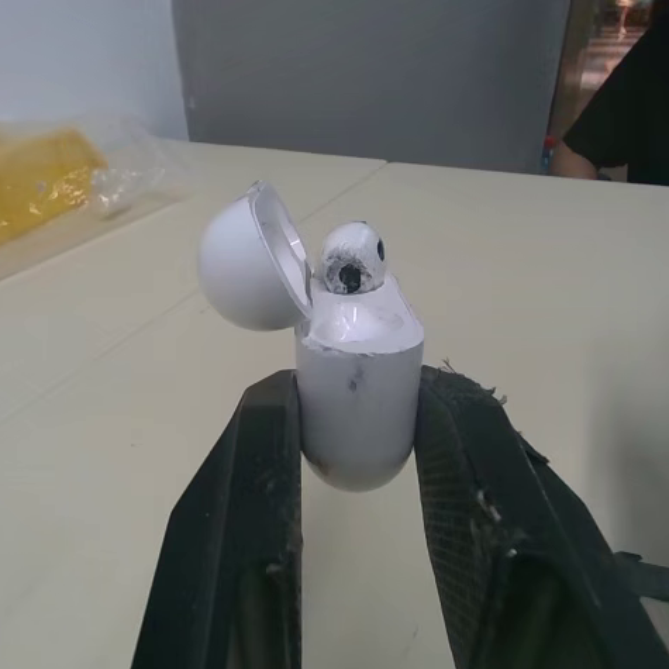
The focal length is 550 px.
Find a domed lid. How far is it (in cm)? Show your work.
Position in the image: (248, 259)
Edges: (221, 212), (289, 325)
Size in the image = √((289 - 221)² + (325 - 212)²) = 132 px
True size ≈ 2.0 cm
Distance from the camera = focal length × true size / size in the image = 550 × 2.0 / 132 = 8.3 cm
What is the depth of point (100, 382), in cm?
28.5
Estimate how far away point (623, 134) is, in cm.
87.4
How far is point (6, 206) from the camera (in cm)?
46.1
